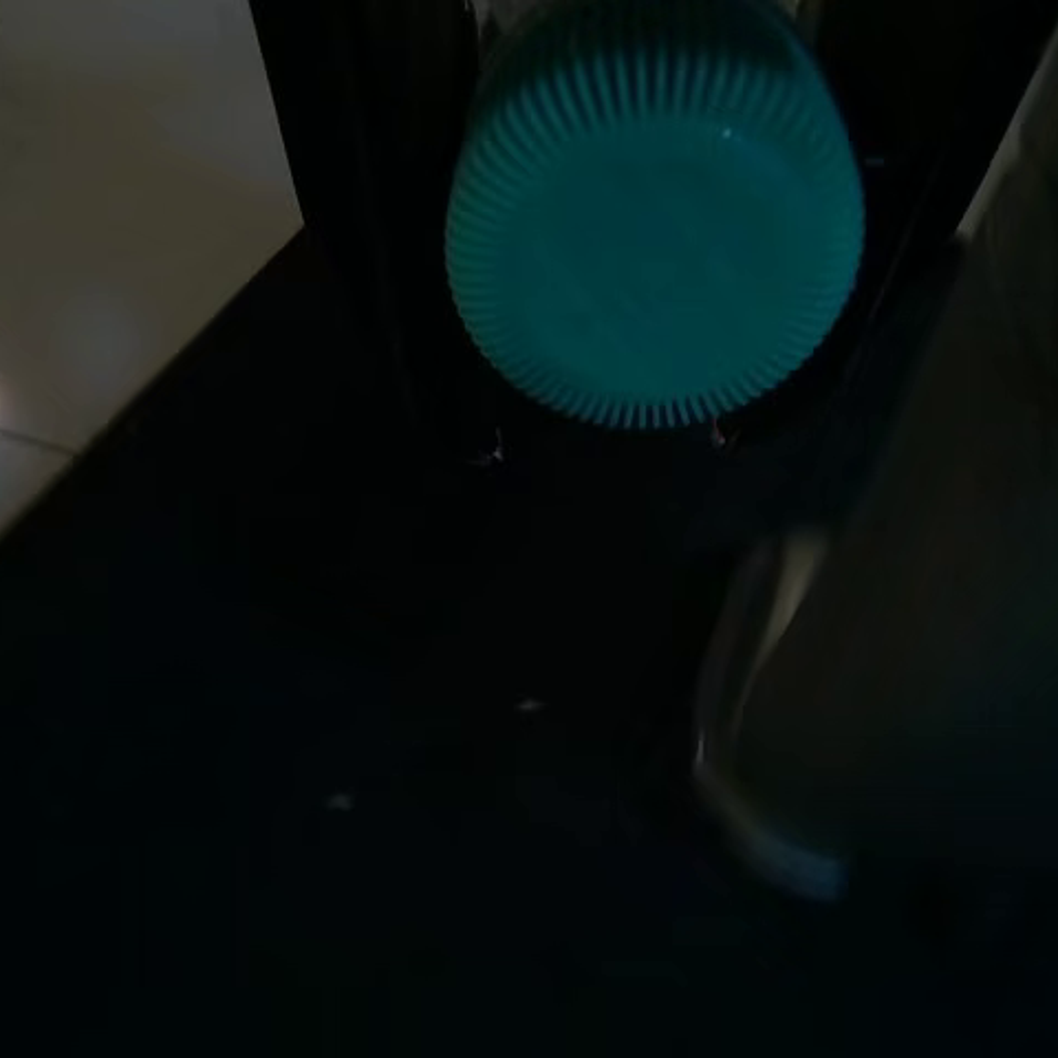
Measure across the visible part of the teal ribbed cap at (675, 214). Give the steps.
Actual size ≈ 3.2 cm
Edges: (448, 214), (862, 214)
Size in pixels = 862 - 448 = 414 px
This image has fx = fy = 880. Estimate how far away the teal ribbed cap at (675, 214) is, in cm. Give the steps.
Depth = focal length · actual size / size in pixels = 880 · 3.2 / 414 = 6.8 cm
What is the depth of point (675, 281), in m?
0.069
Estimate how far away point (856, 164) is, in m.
0.070
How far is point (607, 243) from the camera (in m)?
0.067
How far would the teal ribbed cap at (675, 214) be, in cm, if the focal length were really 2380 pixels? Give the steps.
Depth = focal length · actual size / size in pixels = 2380 · 3.2 / 414 = 18.4 cm
